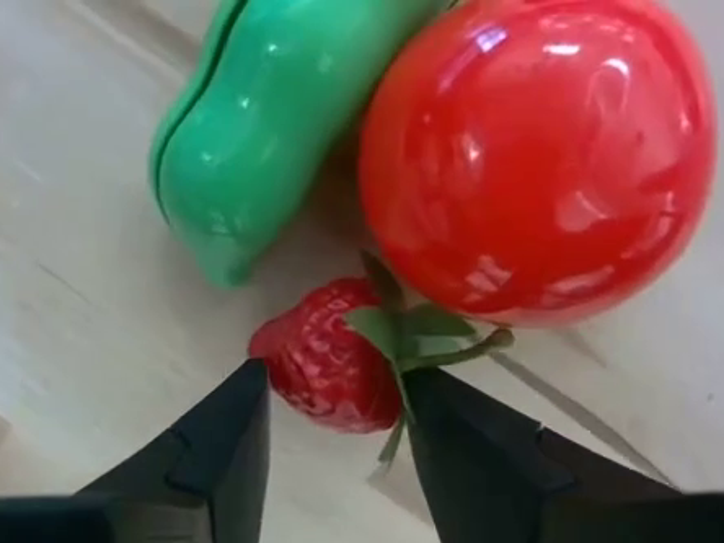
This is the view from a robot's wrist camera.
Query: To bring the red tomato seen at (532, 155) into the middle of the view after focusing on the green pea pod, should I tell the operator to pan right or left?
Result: right
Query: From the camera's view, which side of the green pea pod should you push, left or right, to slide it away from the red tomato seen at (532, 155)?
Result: right
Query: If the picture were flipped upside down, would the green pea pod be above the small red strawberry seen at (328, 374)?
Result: no
